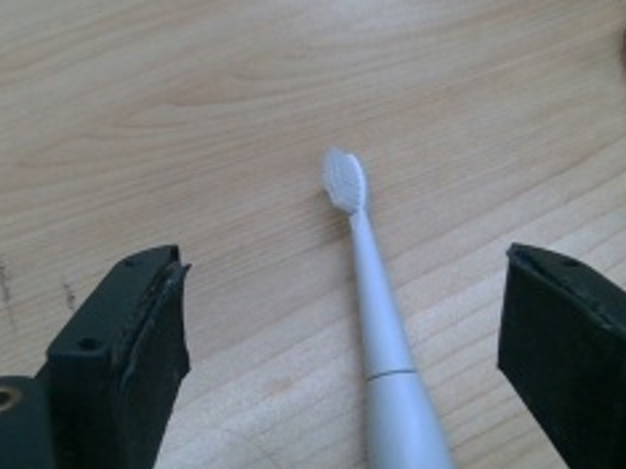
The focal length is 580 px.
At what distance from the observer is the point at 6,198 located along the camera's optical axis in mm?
215

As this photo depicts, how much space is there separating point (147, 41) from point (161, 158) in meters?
0.062

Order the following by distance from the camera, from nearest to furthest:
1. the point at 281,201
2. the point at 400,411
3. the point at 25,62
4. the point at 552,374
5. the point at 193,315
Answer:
the point at 552,374
the point at 400,411
the point at 193,315
the point at 281,201
the point at 25,62

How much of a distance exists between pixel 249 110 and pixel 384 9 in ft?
0.263

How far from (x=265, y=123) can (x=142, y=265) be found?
5.80 inches

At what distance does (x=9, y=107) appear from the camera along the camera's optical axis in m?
0.233

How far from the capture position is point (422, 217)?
0.216 m

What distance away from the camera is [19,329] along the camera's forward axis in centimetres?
19.2

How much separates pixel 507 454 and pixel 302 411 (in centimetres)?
6.5

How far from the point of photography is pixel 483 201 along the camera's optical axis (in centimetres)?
21.9

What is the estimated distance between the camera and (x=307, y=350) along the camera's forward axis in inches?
7.56

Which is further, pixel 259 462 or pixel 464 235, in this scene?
pixel 464 235

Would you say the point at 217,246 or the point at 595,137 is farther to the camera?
the point at 595,137

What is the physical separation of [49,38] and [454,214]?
0.618 feet

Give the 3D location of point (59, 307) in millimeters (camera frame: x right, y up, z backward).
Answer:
(-88, -26, -196)

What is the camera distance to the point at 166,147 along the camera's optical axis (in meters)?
0.226

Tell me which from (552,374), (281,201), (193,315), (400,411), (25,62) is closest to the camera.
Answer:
(552,374)

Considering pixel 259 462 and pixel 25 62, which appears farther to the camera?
pixel 25 62

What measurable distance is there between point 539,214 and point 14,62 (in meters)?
0.223

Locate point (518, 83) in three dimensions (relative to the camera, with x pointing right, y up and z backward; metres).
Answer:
(0.084, 0.062, -0.244)

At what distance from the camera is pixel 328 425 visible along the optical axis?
18.2cm

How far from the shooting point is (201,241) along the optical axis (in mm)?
209

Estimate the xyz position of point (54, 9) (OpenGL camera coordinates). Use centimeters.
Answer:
(-11.7, 10.2, -25.8)
